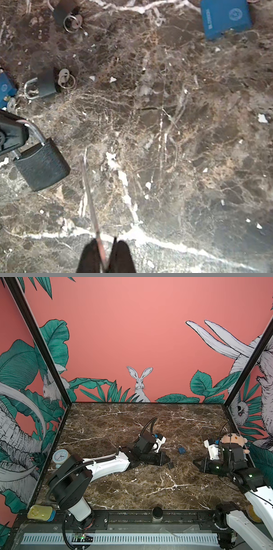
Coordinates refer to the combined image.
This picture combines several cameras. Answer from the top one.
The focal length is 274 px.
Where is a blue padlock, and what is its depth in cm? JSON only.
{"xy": [224, 11], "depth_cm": 23.7}
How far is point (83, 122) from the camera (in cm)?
31.9
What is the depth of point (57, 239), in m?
0.317
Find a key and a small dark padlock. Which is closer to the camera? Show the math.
Key: at (90, 194), depth ≈ 29.5 cm
Small dark padlock: at (41, 165), depth ≈ 19.4 cm
Comparison: 19.4 < 29.5
Answer: small dark padlock
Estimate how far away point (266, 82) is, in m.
0.225
